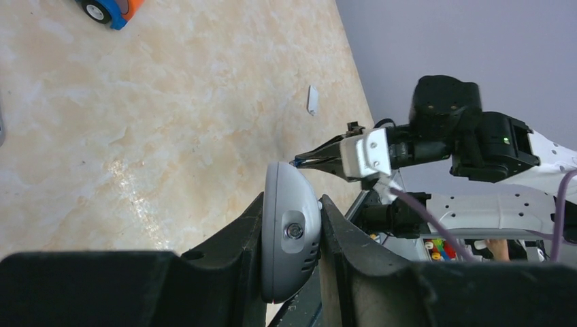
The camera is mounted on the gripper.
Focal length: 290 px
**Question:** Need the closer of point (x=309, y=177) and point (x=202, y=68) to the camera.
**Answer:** point (x=202, y=68)

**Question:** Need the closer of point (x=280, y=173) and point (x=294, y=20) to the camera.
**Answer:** point (x=280, y=173)

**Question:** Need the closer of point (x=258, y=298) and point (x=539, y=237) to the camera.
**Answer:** point (x=258, y=298)

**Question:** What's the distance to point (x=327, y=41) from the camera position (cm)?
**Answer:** 68

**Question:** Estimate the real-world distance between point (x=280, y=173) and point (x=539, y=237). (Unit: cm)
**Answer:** 62

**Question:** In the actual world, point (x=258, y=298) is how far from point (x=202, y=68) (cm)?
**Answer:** 35

